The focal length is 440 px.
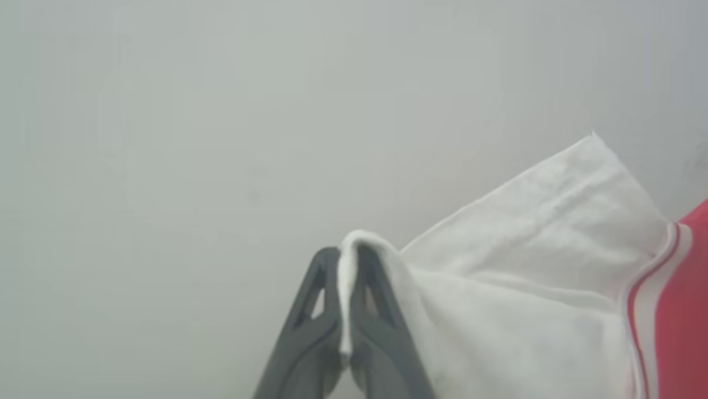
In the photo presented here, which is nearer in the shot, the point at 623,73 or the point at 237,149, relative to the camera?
the point at 237,149

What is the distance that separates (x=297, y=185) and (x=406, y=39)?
0.768 ft

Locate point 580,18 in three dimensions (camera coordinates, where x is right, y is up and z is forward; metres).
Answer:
(0.316, 0.253, 0.617)

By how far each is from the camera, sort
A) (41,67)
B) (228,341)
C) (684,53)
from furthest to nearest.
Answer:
1. (684,53)
2. (228,341)
3. (41,67)

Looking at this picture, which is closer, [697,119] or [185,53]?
[185,53]

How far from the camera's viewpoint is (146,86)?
20.89 inches

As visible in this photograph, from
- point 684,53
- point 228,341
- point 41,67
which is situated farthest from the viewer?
point 684,53

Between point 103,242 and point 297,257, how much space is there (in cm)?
24.0

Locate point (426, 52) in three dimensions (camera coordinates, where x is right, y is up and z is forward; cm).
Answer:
(9.5, 19.2, 58.6)

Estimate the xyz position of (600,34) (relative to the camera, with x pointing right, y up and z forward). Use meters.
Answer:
(0.351, 0.235, 0.626)

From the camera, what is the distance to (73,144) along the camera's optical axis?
1.714 ft

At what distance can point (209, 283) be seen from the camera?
0.577m

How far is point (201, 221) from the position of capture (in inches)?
22.15

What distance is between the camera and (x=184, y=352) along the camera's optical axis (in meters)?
0.587

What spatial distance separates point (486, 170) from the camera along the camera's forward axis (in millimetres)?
621

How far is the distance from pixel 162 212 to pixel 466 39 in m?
0.452

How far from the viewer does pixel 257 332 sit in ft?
1.966

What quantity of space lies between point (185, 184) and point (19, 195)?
191 millimetres

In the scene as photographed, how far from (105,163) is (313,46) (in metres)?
0.289

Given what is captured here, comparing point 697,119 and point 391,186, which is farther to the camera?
point 697,119

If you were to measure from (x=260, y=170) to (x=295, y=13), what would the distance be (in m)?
0.197

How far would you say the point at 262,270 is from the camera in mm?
586

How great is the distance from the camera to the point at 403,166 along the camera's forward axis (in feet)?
1.969
